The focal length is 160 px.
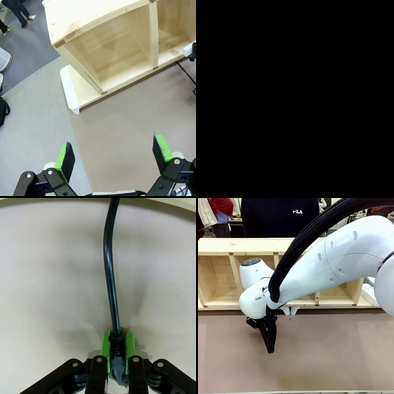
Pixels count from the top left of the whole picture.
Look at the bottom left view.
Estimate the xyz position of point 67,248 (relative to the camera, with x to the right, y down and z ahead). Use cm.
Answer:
(-2.9, -4.5, 14.2)

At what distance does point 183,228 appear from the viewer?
0.12 m

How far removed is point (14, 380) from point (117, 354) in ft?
0.63

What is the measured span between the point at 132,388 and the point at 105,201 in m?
0.15

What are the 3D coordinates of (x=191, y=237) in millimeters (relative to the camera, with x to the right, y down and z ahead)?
(89, -58, 124)

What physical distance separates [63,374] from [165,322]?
11.2cm

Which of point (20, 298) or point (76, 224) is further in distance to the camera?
point (20, 298)

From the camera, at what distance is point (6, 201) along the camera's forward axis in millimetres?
134

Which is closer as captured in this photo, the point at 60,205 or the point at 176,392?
the point at 176,392

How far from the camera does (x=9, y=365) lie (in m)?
0.20

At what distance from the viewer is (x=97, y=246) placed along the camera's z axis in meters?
0.14

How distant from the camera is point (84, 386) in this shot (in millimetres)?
99

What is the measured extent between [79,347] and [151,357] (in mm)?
83

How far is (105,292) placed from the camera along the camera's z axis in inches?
5.85

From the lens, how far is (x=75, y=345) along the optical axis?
169 mm

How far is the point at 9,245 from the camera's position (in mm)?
148

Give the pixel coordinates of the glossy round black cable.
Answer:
[111, 273]

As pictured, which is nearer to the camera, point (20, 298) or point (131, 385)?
point (131, 385)
